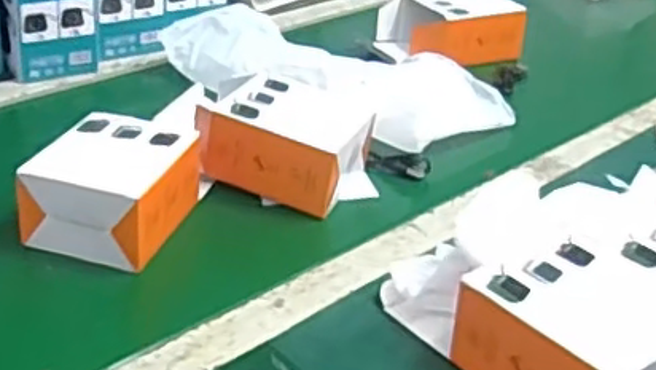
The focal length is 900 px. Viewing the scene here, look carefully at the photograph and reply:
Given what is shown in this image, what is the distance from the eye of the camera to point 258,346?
0.583 meters

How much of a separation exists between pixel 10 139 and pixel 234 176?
1.116 ft

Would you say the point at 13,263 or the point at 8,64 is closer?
the point at 13,263

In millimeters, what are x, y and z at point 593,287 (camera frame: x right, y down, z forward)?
(158, 60, 560)

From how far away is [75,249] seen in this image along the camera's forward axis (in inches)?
25.75

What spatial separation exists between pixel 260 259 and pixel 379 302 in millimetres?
129

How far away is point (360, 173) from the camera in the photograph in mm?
785

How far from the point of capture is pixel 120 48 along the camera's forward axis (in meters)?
0.988

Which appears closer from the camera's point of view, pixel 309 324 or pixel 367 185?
pixel 309 324

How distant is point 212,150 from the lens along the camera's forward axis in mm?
741

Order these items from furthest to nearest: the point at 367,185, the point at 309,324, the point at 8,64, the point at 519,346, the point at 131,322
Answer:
the point at 8,64, the point at 367,185, the point at 131,322, the point at 309,324, the point at 519,346

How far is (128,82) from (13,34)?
0.179 meters

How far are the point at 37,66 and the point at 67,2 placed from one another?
7.7cm

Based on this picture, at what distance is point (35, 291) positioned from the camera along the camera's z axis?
66.5 centimetres

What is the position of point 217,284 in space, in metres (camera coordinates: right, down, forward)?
(-0.087, 0.077, 0.704)

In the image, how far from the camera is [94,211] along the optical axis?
634 mm

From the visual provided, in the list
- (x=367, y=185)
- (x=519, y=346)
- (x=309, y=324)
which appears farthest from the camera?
(x=367, y=185)

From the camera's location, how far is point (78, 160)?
2.160 feet

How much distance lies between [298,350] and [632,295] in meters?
0.205

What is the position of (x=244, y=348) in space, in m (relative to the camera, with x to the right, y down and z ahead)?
(-0.054, 0.103, 0.580)

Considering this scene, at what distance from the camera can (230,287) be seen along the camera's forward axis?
705mm

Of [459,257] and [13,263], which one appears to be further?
[13,263]

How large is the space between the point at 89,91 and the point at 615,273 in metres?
0.671
